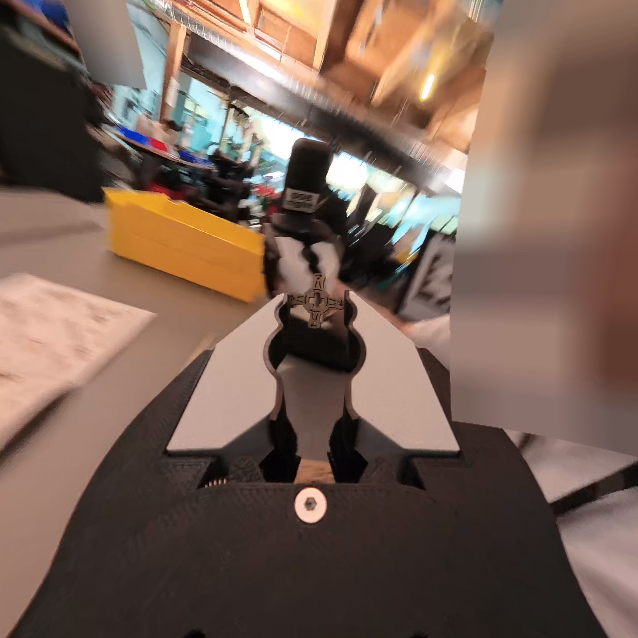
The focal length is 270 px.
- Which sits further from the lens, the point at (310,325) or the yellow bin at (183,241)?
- The yellow bin at (183,241)
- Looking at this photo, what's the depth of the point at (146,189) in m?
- Around 3.986 meters
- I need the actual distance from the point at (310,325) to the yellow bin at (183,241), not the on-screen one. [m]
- Around 0.431 meters
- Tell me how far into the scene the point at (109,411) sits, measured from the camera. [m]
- Around 0.226 meters
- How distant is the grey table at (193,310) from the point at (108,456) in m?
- Around 0.390 meters
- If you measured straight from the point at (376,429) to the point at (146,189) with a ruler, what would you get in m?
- Around 5.085 meters
